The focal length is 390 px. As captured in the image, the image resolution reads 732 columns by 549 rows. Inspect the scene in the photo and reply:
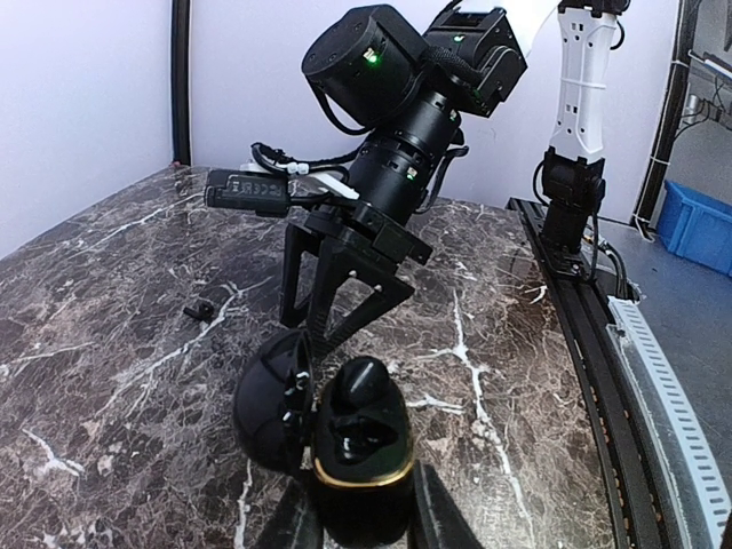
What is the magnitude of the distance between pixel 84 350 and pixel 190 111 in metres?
0.686

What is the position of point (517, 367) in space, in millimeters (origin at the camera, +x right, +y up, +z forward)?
(139, -79, 314)

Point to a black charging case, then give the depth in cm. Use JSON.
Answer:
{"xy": [364, 458], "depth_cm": 7.2}

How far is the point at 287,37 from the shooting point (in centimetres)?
66.4

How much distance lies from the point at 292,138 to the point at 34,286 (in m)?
0.566

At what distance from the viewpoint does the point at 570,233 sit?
495mm

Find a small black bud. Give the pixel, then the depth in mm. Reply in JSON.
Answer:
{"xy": [200, 309], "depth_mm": 341}

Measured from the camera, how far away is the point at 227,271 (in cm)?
41.1

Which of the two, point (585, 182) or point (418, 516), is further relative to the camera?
point (585, 182)

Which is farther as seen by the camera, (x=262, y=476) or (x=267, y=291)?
(x=267, y=291)

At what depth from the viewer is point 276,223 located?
1.735ft

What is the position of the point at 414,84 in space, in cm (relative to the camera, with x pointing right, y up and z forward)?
(3.8, 12.6, 23.4)

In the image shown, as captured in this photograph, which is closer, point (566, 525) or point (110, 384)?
point (566, 525)

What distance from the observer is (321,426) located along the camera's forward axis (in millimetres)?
80

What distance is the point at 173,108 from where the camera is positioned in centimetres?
75.5

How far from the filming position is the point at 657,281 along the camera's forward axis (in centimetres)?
47.3

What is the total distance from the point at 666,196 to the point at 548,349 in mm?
580

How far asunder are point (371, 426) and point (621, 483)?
256mm

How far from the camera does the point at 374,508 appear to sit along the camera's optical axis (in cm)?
6.8
